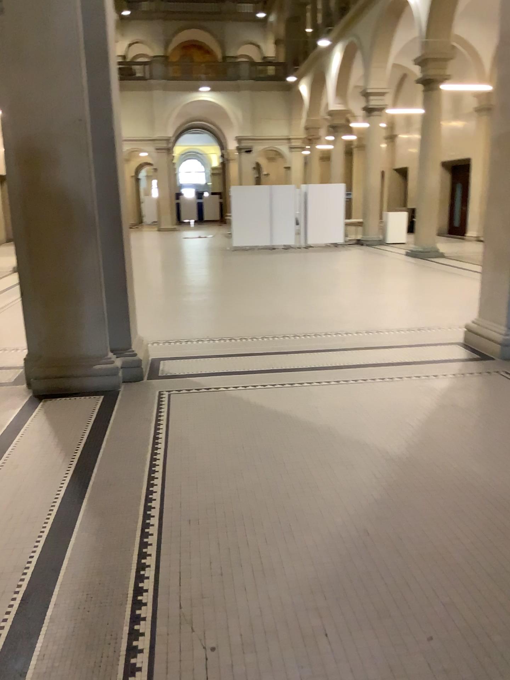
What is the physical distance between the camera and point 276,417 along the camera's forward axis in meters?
4.05

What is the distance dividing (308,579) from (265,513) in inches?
21.1

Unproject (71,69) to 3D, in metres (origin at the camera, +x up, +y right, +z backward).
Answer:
(2.01, -1.39, -4.29)

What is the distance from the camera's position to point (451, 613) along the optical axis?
2113 millimetres

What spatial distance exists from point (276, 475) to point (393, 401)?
148 centimetres

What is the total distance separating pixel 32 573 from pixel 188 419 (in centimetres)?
177

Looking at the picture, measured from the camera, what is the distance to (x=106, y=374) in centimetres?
478

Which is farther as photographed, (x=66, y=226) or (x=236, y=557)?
(x=66, y=226)

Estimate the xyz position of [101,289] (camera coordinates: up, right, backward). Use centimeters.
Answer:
(37, -130, -478)

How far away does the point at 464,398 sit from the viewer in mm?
4340

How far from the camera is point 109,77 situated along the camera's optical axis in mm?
4578

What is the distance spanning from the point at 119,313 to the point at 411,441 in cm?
267

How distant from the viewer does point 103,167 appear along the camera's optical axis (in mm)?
4633

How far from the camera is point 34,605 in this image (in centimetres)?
218

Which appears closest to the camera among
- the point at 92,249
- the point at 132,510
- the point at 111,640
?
the point at 111,640

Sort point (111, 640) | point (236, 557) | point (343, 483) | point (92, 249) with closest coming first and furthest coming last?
point (111, 640), point (236, 557), point (343, 483), point (92, 249)

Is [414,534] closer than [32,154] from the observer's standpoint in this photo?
Yes

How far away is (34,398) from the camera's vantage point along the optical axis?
4477 mm

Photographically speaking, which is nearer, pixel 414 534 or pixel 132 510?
pixel 414 534

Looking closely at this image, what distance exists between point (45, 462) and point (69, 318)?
1573 mm

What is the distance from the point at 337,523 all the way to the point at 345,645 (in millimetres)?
765

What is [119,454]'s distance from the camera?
3.50 metres

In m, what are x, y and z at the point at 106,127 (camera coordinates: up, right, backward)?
(1.68, -1.21, -4.60)
